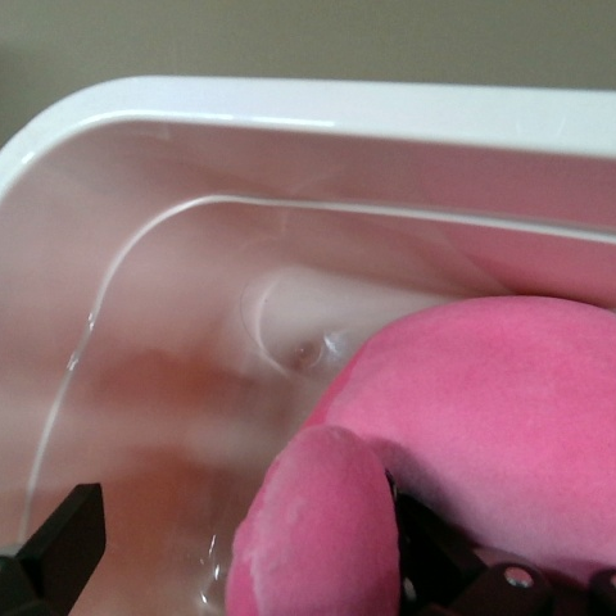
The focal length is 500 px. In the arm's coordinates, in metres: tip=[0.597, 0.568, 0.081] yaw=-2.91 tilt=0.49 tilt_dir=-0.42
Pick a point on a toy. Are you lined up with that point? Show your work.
Toy: pixel (537, 411)
Going straight down, the gripper lands at: (322, 461)
Offset right in the picture ≈ 0.086 m
Offset up in the picture ≈ 0.026 m
Picture right, in the arm's axes = (cos(yaw), sin(yaw)) = (cos(-2.91), sin(-2.91)) = (-0.973, -0.230)
Picture up, in the arm's axes = (-sin(yaw), cos(yaw)) = (0.230, -0.973)
Move = offset right × picture right + offset up × picture up = 0.086 × (-0.973, -0.230) + 0.026 × (0.230, -0.973) = (-0.078, -0.045) m
Target = tip + move = (0.597, 0.568) + (-0.078, -0.045) = (0.519, 0.523) m
Length of the move = √((-0.078)² + (-0.045)²) = 0.090 m
Lined up (within 0.02 m)? 0.090 ≥ 0.02, so no
